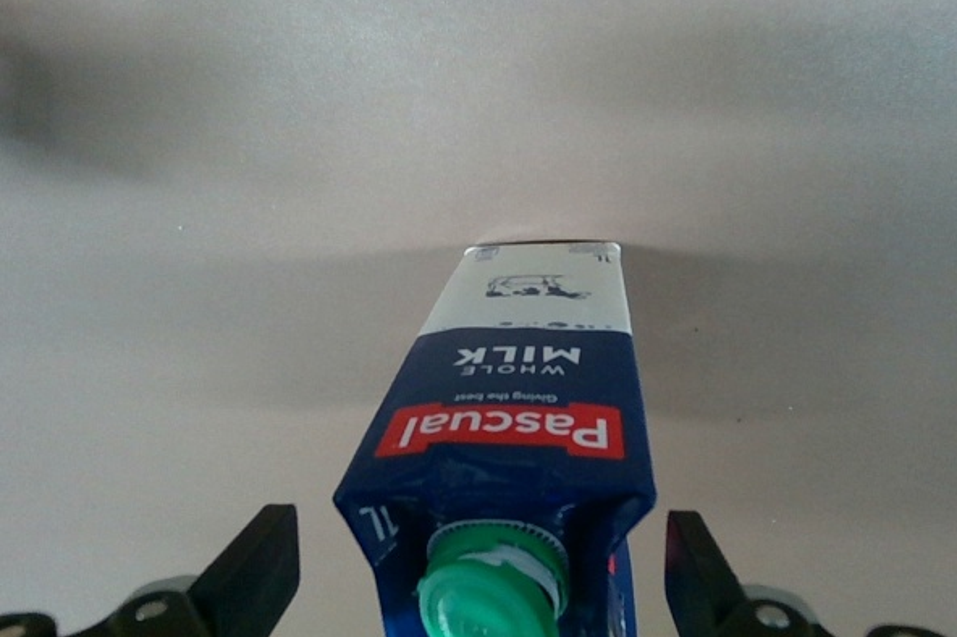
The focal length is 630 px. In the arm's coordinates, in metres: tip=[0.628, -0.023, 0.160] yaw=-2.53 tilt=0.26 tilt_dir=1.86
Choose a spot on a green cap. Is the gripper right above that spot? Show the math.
Green cap: pixel (493, 587)
Going straight down, the gripper lands at: (528, 321)
Error right in the picture: about 0.008 m (as if seen from straight overhead; perspective puts the point's pixel left of the landing spot)
Error up in the picture: about 0.024 m (as if seen from straight overhead; perspective puts the point's pixel below the landing spot)
Picture right, in the arm's axes = (cos(yaw), sin(yaw)) = (cos(-2.53), sin(-2.53)) = (-0.819, -0.574)
Picture up, in the arm's axes = (-sin(yaw), cos(yaw)) = (0.574, -0.819)
Move = error right * picture right + error up * picture up = 0.008 * (-0.819, -0.574) + 0.024 * (0.574, -0.819) = (0.007, -0.024) m
Goal = tip + move = (0.628, -0.023) + (0.007, -0.024) = (0.635, -0.047) m
Length of the move = sqrt(0.007^2 + (-0.024)^2) = 0.025 m
Lined up (within 0.02 m)? 0.025 >= 0.02, so no
